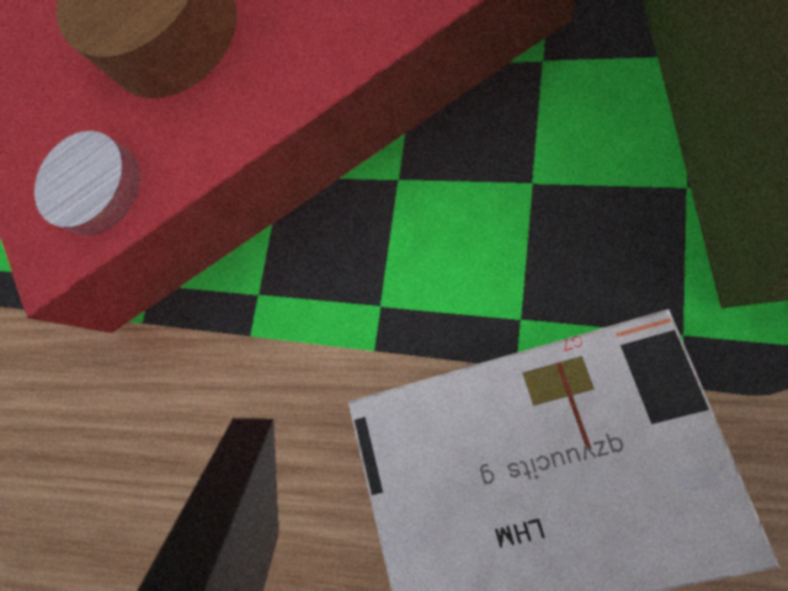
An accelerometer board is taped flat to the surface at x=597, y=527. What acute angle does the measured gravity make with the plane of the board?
90 degrees.
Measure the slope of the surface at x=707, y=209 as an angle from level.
90 degrees.
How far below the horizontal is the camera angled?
72 degrees.
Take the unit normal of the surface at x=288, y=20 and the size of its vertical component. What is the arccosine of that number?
0 degrees.
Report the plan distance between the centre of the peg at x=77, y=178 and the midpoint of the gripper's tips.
17 centimeters.
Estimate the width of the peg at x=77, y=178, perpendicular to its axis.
3 centimeters.
